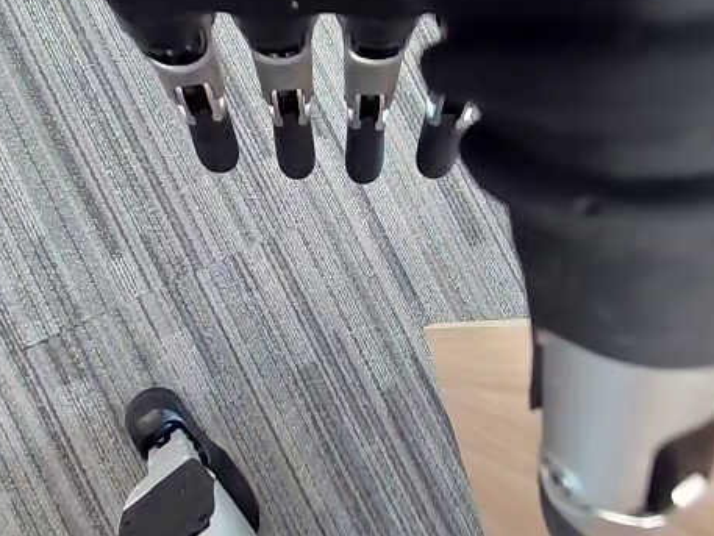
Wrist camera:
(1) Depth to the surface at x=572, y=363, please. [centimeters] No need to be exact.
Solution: About 6 cm.
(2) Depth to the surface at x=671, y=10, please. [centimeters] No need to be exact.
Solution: About 3 cm.
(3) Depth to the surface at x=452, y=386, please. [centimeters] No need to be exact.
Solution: About 51 cm.
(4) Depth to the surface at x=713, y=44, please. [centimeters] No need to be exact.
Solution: About 3 cm.
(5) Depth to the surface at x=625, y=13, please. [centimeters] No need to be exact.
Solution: About 4 cm.
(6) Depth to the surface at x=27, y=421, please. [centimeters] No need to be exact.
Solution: About 47 cm.
